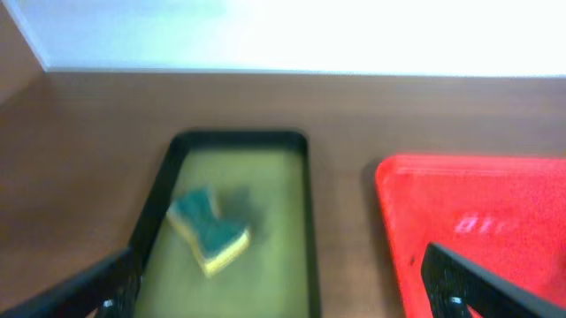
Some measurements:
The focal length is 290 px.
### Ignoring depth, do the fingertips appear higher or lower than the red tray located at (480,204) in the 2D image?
lower

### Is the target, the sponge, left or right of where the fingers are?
left

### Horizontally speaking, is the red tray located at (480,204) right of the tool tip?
yes

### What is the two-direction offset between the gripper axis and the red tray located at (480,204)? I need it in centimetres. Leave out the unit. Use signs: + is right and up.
[24.8, -13.6]

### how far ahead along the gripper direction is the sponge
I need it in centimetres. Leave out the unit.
15.9

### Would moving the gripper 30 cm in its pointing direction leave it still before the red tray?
no

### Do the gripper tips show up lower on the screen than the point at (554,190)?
yes

